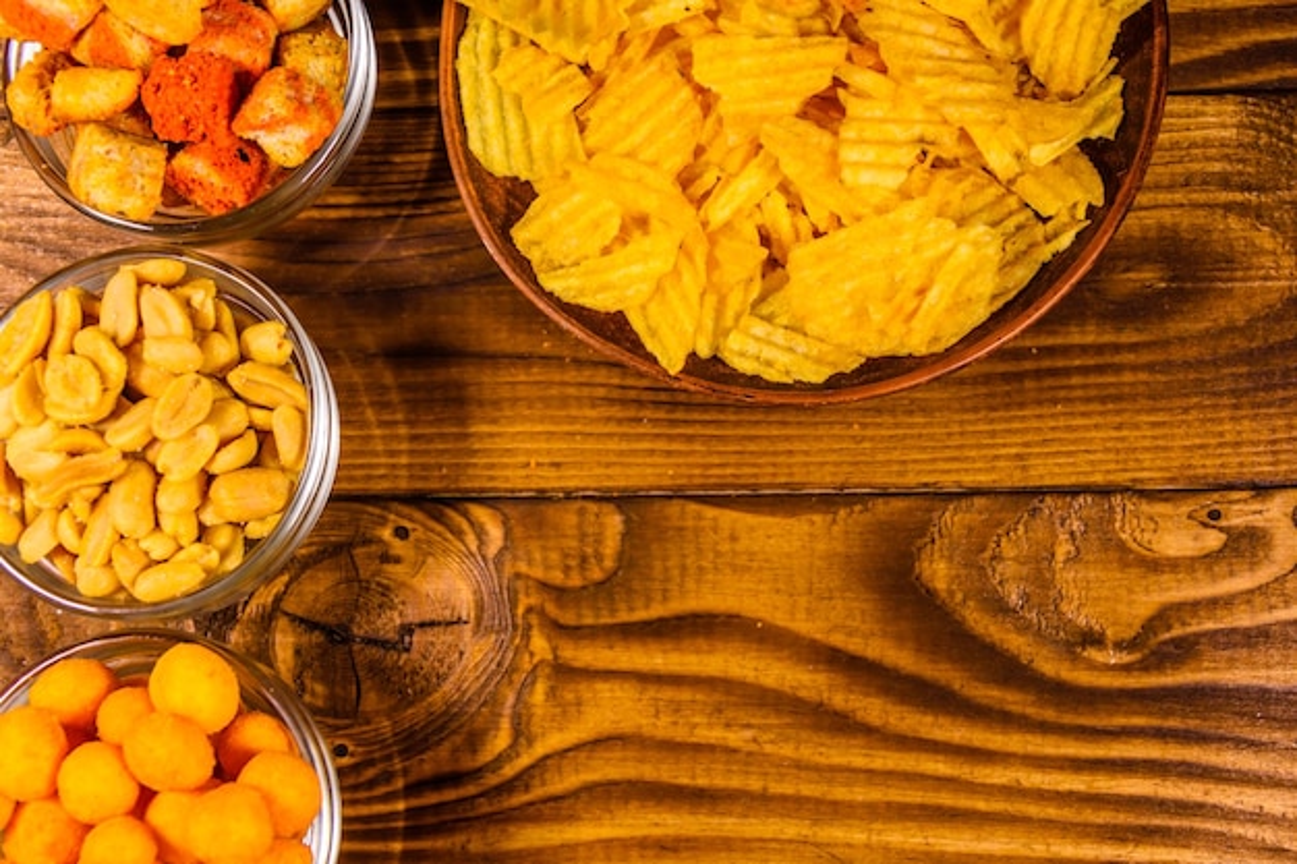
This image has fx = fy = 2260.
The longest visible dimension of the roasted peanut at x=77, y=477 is 0.8in.
